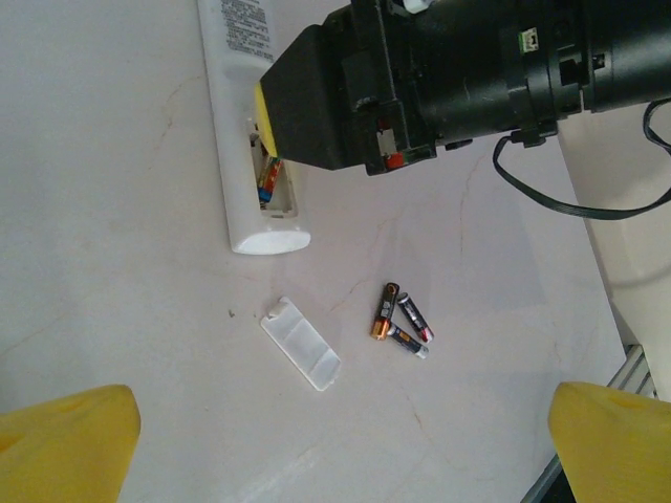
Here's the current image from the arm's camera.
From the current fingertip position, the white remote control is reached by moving 6 centimeters to the left, 3 centimeters up and 18 centimeters forward.
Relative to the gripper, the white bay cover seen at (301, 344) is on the left.
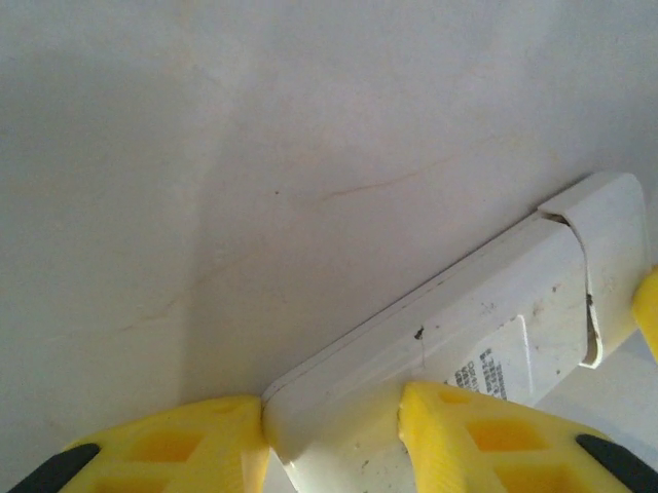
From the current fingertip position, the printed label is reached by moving 4 centimeters to the right, 0 centimeters up and 1 centimeter forward.
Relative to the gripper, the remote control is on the right.
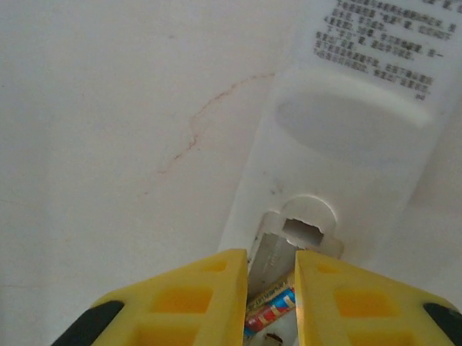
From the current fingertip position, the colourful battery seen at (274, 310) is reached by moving 0 centimeters to the right, 2 centimeters down and 0 centimeters forward.
